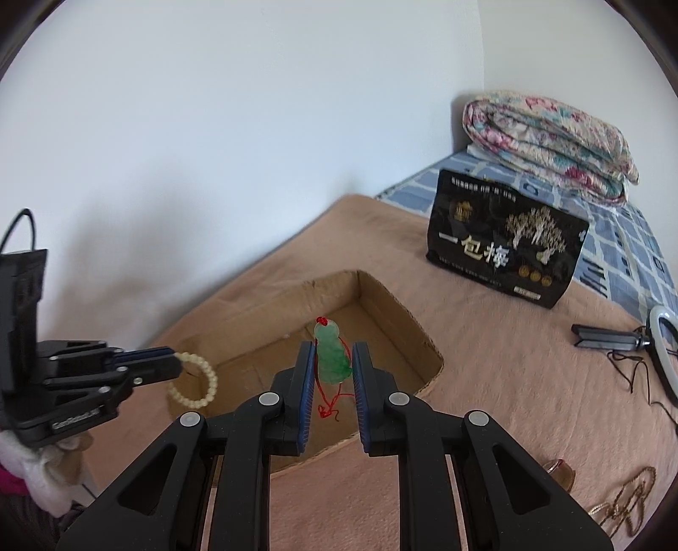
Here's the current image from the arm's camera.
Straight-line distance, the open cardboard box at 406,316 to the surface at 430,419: 199 millimetres.
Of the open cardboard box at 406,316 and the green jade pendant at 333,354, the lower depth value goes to the green jade pendant.
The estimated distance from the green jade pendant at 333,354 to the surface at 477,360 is 235 millimetres.
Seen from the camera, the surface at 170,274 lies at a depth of 351 millimetres.
